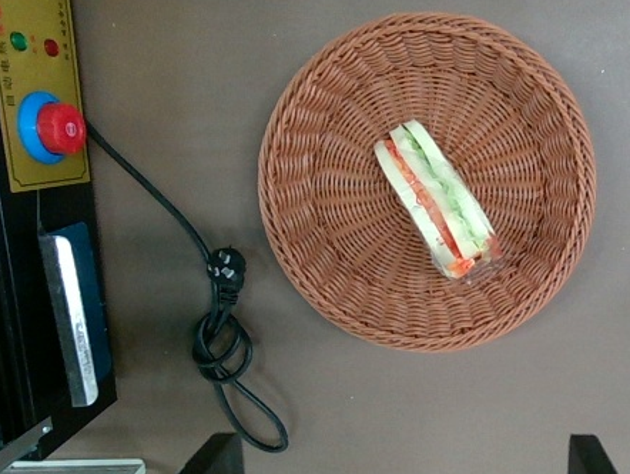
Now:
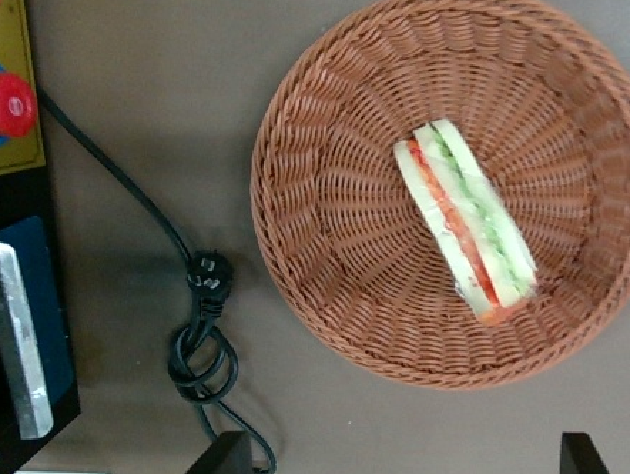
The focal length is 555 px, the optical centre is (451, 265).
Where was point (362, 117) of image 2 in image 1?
[347, 125]
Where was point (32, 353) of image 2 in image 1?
[82, 331]
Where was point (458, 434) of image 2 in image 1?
[448, 403]
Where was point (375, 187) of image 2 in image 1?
[361, 183]
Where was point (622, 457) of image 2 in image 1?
[597, 417]
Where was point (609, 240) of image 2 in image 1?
[559, 213]
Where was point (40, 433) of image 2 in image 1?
[88, 401]
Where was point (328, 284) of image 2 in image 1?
[326, 267]
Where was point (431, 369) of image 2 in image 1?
[417, 334]
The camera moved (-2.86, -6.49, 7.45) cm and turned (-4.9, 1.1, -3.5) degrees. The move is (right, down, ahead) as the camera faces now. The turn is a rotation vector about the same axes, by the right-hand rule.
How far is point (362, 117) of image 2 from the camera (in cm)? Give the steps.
Same point in image 1: (347, 125)
Lens distortion: small
With the camera's turn undone = (347, 125) rotated by (4.9, -1.1, 3.5) degrees = (344, 66)
Parallax in y = 66 − 117 = -51 px
Pixels from centre = 66 − 265 = -199 px
Depth = (focal length × move down − pixels from centre × move ahead) ÷ parallax = (555 × (-6.49) − (-199) × 7.45) ÷ (-51) = (-3601.95 − (-1482.55)) ÷ (-51) = -2119.4 ÷ (-51) = 41.6 cm
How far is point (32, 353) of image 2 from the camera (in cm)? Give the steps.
Same point in image 1: (82, 331)
Lens distortion: small
With the camera's turn undone = (82, 331) rotated by (4.9, -1.1, 3.5) degrees = (66, 261)
Parallax in y = 261 − 353 = -92 px
Pixels from centre = 261 − 265 = -4 px
Depth = (focal length × move down − pixels from centre × move ahead) ÷ parallax = (555 × (-6.49) − (-4) × 7.45) ÷ (-92) = (-3601.95 − (-29.8)) ÷ (-92) = -3572.15 ÷ (-92) = 38.8 cm
